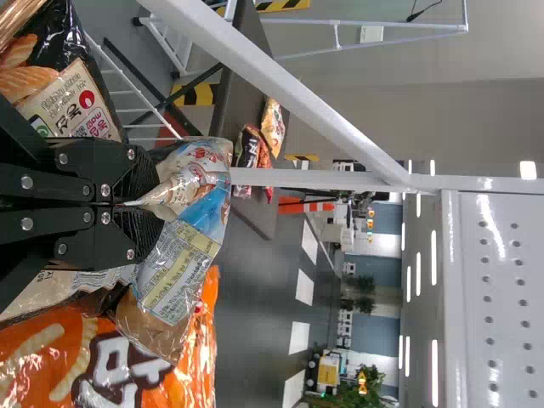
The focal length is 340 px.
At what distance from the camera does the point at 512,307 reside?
263 mm

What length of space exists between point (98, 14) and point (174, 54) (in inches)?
18.58

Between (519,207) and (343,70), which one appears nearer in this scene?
(519,207)

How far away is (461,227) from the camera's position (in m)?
0.29

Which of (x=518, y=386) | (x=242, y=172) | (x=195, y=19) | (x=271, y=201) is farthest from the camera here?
(x=271, y=201)

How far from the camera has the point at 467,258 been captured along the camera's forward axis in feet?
0.93

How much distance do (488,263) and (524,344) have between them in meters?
0.06

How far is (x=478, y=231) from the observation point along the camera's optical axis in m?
0.29

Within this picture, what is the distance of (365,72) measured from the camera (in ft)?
5.85

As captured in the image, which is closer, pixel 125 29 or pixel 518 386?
pixel 518 386

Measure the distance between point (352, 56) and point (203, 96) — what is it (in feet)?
2.87

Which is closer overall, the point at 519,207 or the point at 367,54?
the point at 519,207

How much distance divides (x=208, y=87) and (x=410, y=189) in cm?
184.8

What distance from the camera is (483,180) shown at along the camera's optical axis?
30.6 centimetres

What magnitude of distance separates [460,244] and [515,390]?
113 mm

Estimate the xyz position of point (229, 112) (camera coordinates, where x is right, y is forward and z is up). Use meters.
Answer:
(-0.149, 1.085, 0.290)

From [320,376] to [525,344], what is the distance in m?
7.17

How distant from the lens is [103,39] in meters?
1.50

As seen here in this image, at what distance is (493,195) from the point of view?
11.75 inches

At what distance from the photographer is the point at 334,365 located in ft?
21.50

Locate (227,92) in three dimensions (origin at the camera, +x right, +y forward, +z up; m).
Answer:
(-0.155, 1.069, 0.352)

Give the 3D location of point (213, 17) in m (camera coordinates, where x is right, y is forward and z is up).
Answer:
(-0.035, 0.187, 0.104)

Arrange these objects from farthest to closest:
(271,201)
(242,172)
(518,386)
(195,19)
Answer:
(271,201) → (242,172) → (518,386) → (195,19)
